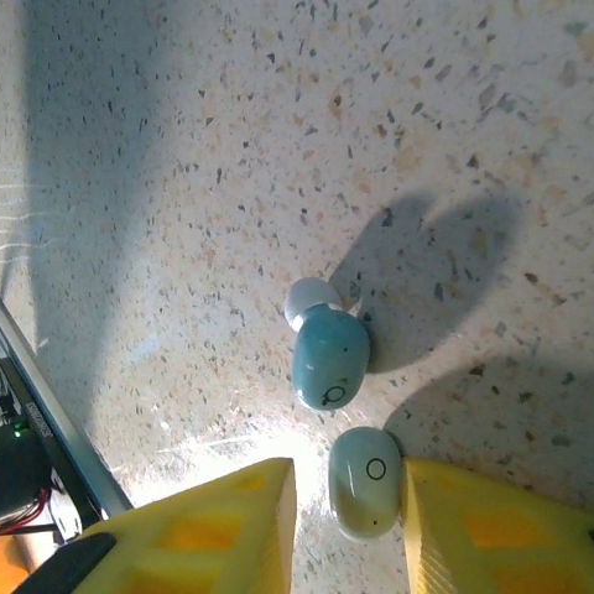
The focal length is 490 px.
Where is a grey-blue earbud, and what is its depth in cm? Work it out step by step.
Pixel: (331, 358)
Edges: (322, 279), (336, 408)
Size in the image = √((336 - 322)² + (408 - 279)²) = 130 px
True size ≈ 2.7 cm
Distance = focal length · true size / size in the image = 490 · 2.7 / 130 = 10.2 cm
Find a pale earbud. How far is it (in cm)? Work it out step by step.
Pixel: (363, 479)
Edges: (365, 427), (365, 538)
Size in the image = 538 - 427 = 111 px
True size ≈ 2.2 cm
Distance = focal length · true size / size in the image = 490 · 2.2 / 111 = 9.7 cm
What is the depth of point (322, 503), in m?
0.126
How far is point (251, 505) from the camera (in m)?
0.071
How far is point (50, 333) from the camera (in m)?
0.300
